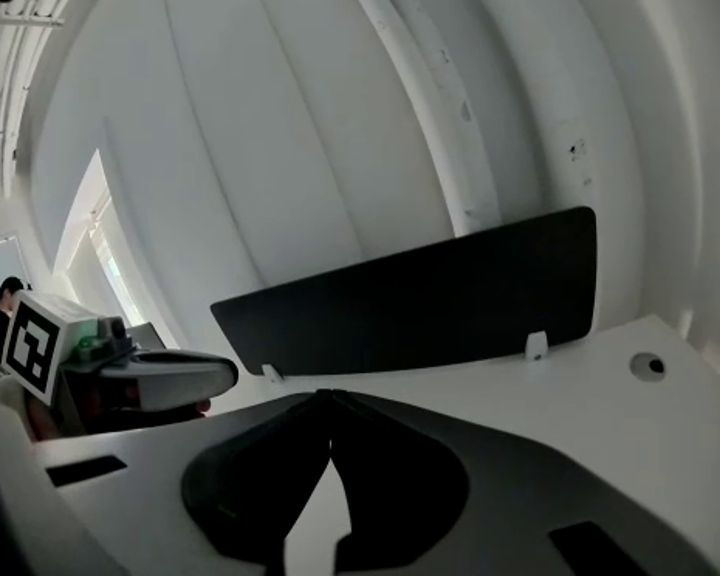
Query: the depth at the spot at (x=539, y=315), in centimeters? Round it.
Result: Close to 36 centimeters.
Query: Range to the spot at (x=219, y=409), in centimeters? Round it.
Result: Its depth is about 54 centimeters.
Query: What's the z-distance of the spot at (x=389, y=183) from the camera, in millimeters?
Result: I'd estimate 449 millimeters.
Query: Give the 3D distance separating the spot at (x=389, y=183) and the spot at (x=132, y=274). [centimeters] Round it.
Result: Best guess: 143 centimeters.
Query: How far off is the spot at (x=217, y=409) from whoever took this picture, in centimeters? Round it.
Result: Its depth is about 54 centimeters.
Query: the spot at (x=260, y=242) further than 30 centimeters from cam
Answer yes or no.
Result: yes
